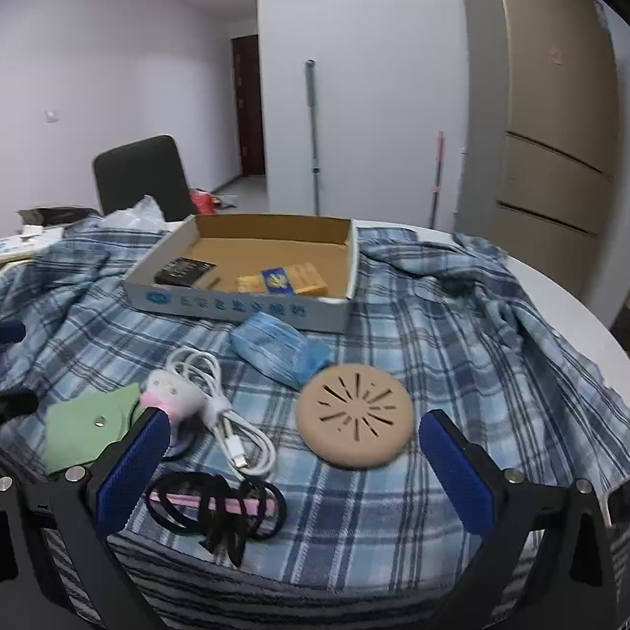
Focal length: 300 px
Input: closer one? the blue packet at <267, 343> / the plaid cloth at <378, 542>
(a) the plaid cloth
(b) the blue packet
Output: a
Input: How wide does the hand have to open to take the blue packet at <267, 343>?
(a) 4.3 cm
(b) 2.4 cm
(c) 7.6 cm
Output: a
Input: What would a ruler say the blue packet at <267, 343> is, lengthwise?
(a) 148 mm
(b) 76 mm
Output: b
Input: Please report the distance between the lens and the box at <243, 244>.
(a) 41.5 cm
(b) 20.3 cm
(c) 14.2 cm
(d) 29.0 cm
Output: a
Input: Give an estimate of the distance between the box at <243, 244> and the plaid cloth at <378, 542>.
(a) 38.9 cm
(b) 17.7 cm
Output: a
